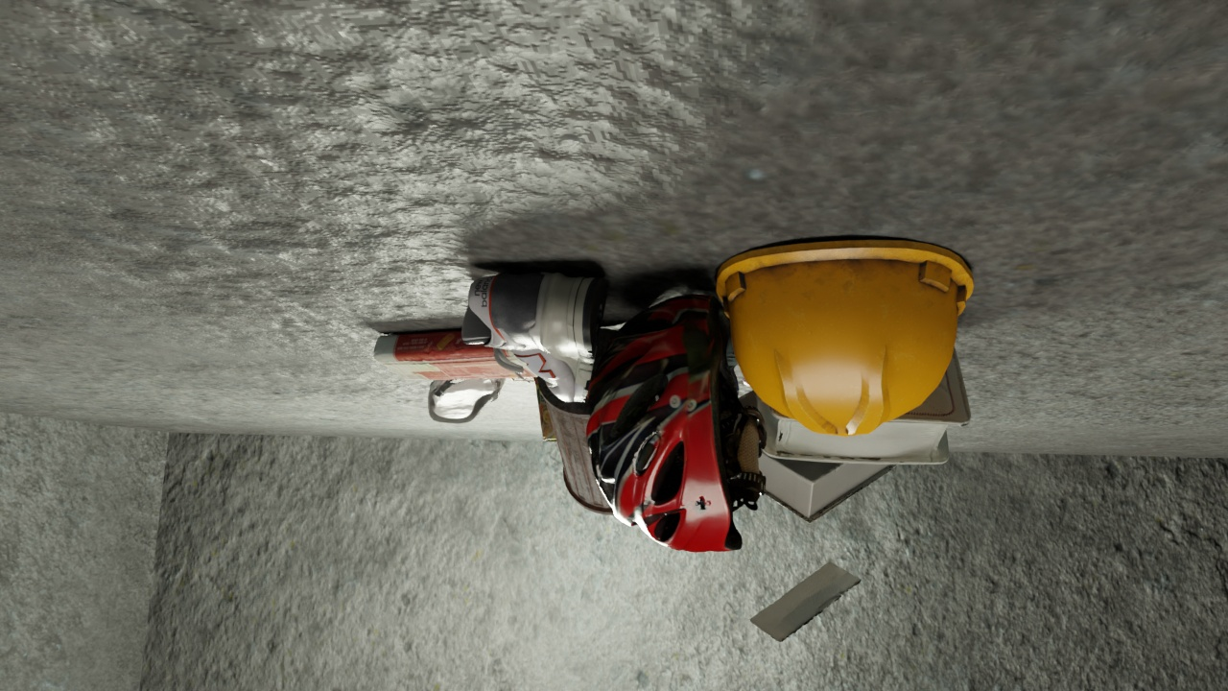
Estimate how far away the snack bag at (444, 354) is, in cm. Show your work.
Edges: (374, 348), (532, 376)
Physical size across the view ~ 19.0 cm
Apparent size = sqrt((532 - 374)**2 + (376 - 348)**2) = 160 px
Focal length ~ 880 px
Distance = focal length * physical size / apparent size = 880 * 19.0 / 160 = 104.5 cm
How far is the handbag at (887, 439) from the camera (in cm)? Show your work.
Edges: (763, 450), (969, 404)
Physical size across the view ~ 21.9 cm
Apparent size = sqrt((969 - 763)**2 + (450 - 404)**2) = 211 px
Distance = focal length * physical size / apparent size = 880 * 21.9 / 211 = 91.3 cm
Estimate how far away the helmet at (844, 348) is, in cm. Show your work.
Edges: (715, 287), (974, 287)
Physical size across the view ~ 21.4 cm
Apparent size = 974 - 715 = 259 px
Distance = focal length * physical size / apparent size = 880 * 21.4 / 259 = 72.7 cm
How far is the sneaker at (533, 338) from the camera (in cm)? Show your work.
Edges: (462, 327), (599, 327)
Physical size across the view ~ 12.7 cm
Apparent size = 599 - 462 = 137 px
Distance = focal length * physical size / apparent size = 880 * 12.7 / 137 = 81.6 cm
